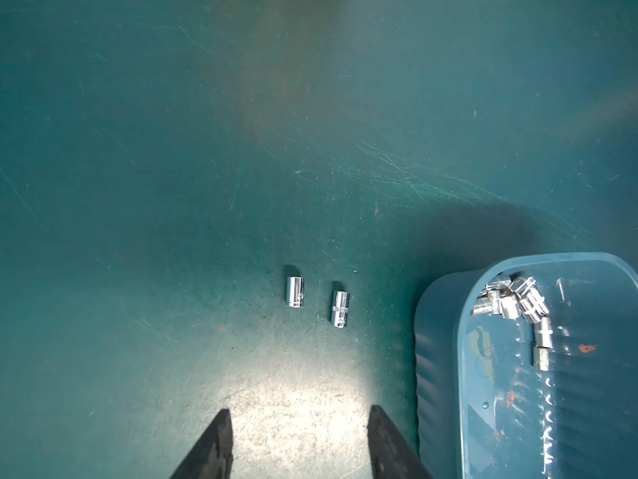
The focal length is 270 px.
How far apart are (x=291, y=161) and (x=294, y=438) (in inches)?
7.66

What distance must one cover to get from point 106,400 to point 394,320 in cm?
21.3

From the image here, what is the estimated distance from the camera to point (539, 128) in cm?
27.0

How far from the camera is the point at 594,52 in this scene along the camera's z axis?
0.293 metres

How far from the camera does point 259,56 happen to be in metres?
0.204

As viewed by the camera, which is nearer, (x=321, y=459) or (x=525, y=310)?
(x=321, y=459)

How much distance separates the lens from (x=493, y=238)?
0.821 feet

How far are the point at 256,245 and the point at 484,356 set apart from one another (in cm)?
21.6

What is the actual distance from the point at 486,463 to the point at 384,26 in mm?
361

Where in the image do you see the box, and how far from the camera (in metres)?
(456, 331), 0.167 metres

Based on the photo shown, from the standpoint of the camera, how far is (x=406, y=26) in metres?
0.239

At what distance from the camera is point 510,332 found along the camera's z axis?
24.8 cm

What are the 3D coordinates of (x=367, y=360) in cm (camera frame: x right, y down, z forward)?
(3.8, 9.0, 21.3)

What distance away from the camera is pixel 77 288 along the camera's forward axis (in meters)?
0.164

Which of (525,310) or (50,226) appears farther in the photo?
(525,310)

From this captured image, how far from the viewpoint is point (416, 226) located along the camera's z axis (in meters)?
0.231

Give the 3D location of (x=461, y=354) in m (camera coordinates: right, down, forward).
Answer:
(0.085, 0.065, 0.165)
